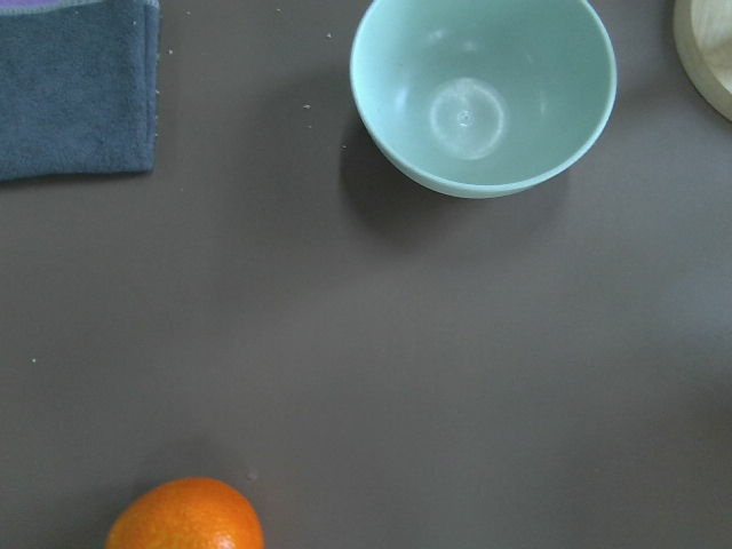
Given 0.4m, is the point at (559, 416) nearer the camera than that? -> yes
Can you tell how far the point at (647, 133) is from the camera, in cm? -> 31.9cm
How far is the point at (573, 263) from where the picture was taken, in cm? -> 30.4cm
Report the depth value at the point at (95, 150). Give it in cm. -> 31.6cm
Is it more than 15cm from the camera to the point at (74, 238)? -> yes
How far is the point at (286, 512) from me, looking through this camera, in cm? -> 28.4cm
